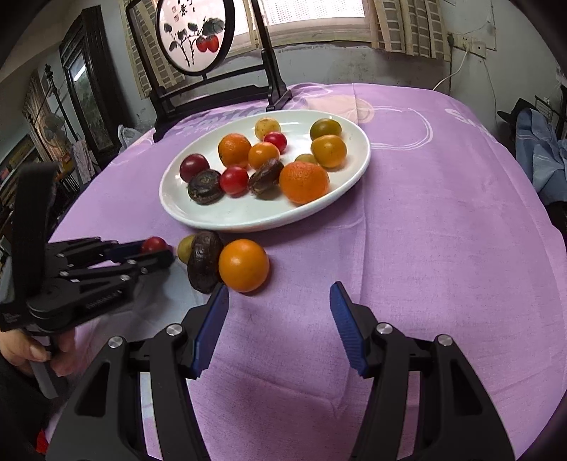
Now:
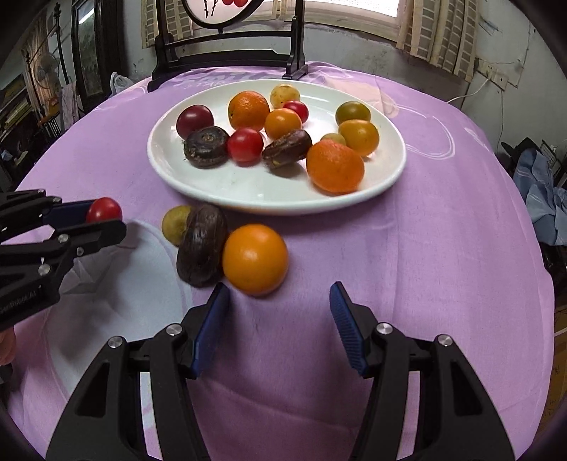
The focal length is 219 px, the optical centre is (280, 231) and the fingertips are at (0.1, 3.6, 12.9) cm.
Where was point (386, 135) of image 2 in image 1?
[356, 141]
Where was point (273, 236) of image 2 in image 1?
[253, 245]
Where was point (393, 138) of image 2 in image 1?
[361, 142]
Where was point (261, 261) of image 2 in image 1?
[243, 264]
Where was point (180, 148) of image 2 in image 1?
[185, 191]
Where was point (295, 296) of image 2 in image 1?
[280, 291]
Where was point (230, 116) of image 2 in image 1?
[221, 158]
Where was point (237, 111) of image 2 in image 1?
[224, 153]
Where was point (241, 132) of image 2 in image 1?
[229, 170]
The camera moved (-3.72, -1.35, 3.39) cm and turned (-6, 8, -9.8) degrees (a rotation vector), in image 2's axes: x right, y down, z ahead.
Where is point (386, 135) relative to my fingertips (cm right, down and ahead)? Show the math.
Same point in image 1: (356, 141)
Lens distortion: too large to triangulate
Depth by eye ≈ 20.0 cm
Right of the camera ≈ 11.4 cm
Down from the camera ≈ -10.4 cm
Offset = (right, down, depth) - fingertips = (11.4, -10.4, 20.0) - (0.1, 3.6, 12.9) = (11.3, -14.0, 7.1) cm
Between the fingers? no
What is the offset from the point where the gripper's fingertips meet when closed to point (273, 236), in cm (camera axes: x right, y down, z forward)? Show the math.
Same point in image 1: (253, 245)
Lens distortion: small
Without the rotation = (253, 245) rotated by (6, -8, 9.8) degrees = (221, 215)
Shift in x = 221 - 273 = -52 px
Pixels from centre = 221 - 280 = -59 px
Depth = (focal length · move right - pixels from centre · move ahead) / shift = (219 · (-3.72) - (-59) · 3.39) / (-52) = (-814.68 - (-200.01)) / (-52) = -614.67 / (-52) = 11.8 cm
Right of the camera = (x - centre x) · depth / focal length = (273 - 280) · 11.8 / 219 = -0.4 cm
Down from the camera = (y - centre y) · depth / focal length = (236 - 231) · 11.8 / 219 = 0.3 cm
Offset = (right, down, depth) - fingertips = (-0.4, 0.3, 11.8) - (0.1, 3.6, 12.9) = (-0.5, -3.3, -1.1) cm
Between the fingers? no
